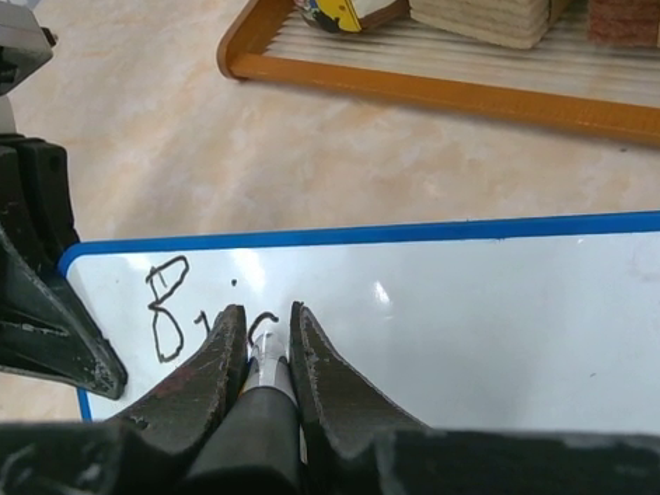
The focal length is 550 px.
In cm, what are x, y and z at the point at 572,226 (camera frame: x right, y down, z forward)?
(7.2, -0.6, 16.8)

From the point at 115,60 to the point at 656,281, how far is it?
577mm

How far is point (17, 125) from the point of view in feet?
1.95

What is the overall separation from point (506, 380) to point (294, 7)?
422 millimetres

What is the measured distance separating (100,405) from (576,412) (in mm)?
198

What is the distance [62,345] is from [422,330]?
0.16m

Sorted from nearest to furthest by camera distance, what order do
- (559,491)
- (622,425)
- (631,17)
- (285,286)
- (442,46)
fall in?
(559,491) < (622,425) < (285,286) < (631,17) < (442,46)

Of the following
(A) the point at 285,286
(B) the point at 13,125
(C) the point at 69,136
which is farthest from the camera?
(C) the point at 69,136

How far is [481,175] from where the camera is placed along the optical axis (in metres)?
0.36

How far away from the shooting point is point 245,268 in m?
0.21

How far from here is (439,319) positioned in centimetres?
18.8

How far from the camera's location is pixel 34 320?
24.1 centimetres

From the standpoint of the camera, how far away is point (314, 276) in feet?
0.66

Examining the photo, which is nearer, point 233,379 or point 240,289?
point 233,379

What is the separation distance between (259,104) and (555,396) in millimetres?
362

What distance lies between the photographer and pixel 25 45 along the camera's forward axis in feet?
0.72

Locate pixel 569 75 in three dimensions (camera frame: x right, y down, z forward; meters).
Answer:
(0.155, -0.112, 0.366)

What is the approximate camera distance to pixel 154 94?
52.9cm

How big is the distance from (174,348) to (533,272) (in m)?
0.14

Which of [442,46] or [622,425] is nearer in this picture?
[622,425]

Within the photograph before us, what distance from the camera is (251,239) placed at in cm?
20.8

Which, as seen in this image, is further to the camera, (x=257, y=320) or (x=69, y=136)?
(x=69, y=136)

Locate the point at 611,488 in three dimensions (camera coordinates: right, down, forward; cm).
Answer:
(1.7, 1.5, 3.5)
